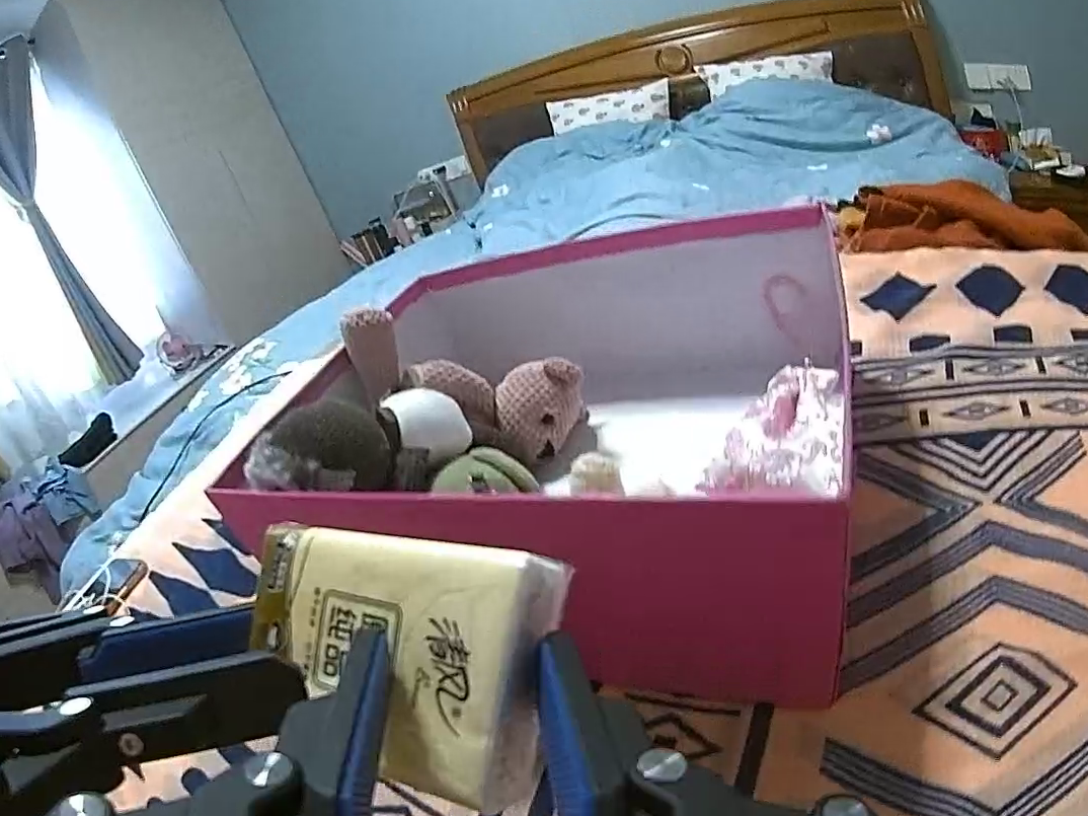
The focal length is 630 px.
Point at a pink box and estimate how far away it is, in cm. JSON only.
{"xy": [721, 597], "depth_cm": 17.8}
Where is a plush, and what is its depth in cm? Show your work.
Location: (524, 415)
Edge pixels: (349, 360), (579, 421)
Size in pixels = √((579 − 349)² + (421 − 360)²) = 238 px
Actual size ≈ 14.5 cm
Distance = focal length × actual size ÷ size in pixels = 630 × 14.5 ÷ 238 = 38.4 cm
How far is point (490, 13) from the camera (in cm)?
177.4
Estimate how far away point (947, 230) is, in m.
0.451
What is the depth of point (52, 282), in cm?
206.1
